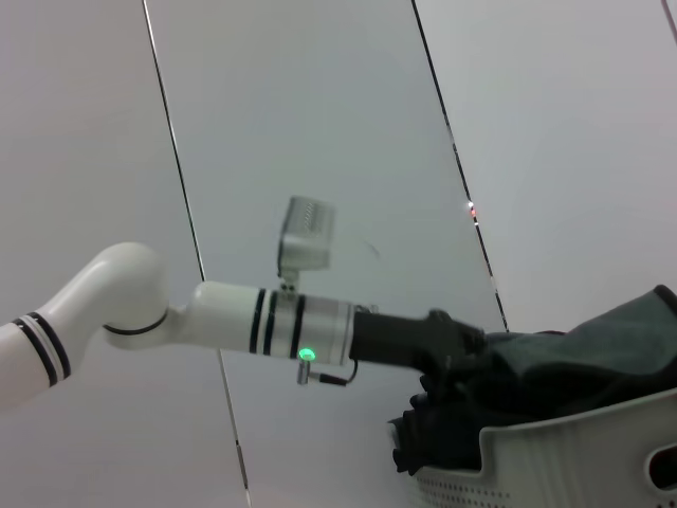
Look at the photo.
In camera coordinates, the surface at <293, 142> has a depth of 875 millimetres.
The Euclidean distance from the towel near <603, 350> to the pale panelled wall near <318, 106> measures 556 millimetres.
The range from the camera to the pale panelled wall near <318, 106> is 900 millimetres.
